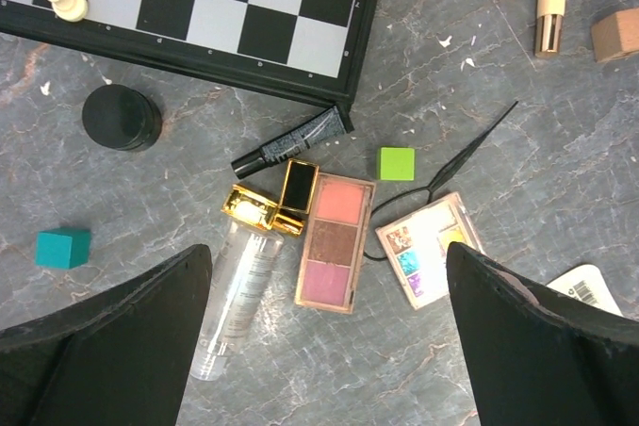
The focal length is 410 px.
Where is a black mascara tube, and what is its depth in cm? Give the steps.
Pixel: (289, 143)
Endpoints: (232, 168), (348, 115)
Apparent size = sqrt((348 - 232)^2 + (168 - 115)^2) = 128 px
Actual size ≈ 9.6 cm
Distance from the camera = focal length * actual size / apparent size = 410 * 9.6 / 128 = 30.8 cm
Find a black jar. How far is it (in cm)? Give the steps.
Pixel: (122, 117)
Endpoints: (112, 148), (132, 89)
Apparent size = sqrt((132 - 112)^2 + (148 - 89)^2) = 62 px
Actual size ≈ 4.4 cm
Distance from the camera = focal length * actual size / apparent size = 410 * 4.4 / 62 = 29.1 cm
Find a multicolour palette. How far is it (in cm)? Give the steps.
Pixel: (424, 252)
Endpoints: (394, 271), (475, 230)
Apparent size = sqrt((475 - 394)^2 + (271 - 230)^2) = 91 px
Actual size ≈ 7.2 cm
Distance from the camera = focal length * actual size / apparent size = 410 * 7.2 / 91 = 32.4 cm
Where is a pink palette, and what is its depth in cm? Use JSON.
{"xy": [334, 242], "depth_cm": 31.8}
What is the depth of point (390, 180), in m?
0.302
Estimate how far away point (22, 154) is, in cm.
31.4
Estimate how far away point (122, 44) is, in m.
0.277
